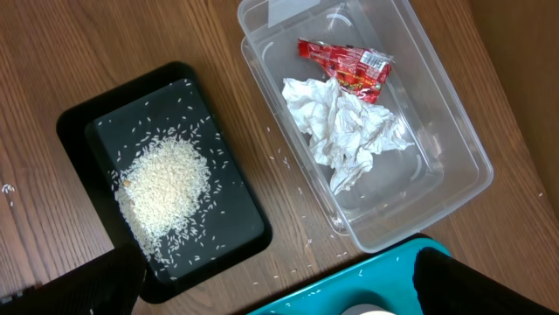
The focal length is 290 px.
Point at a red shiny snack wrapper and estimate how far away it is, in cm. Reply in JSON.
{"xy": [360, 66], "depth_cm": 38.7}
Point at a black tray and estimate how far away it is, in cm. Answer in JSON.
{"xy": [107, 116], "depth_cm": 39.1}
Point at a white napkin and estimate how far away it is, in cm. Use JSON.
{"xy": [352, 126], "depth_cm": 38.3}
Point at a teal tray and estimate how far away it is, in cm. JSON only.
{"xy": [376, 283], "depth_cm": 41.7}
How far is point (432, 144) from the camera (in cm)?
41.4
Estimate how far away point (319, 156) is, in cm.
38.6
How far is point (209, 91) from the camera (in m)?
0.407
